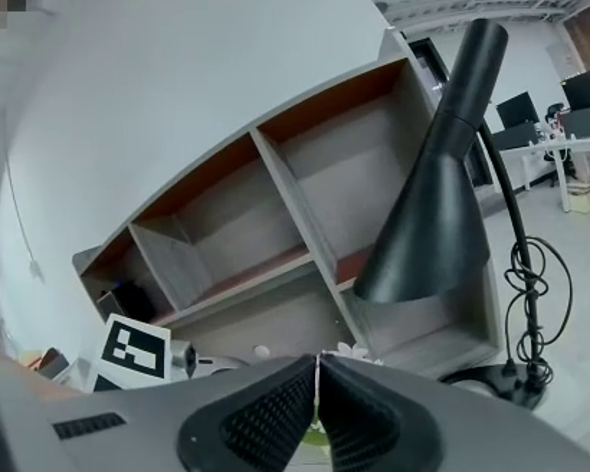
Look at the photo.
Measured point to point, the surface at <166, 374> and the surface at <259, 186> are thirty-eight centimetres apart.
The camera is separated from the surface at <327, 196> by forty-four centimetres.
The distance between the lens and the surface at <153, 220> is forty-five centimetres.
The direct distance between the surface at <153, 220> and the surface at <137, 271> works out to twenty-four centimetres.
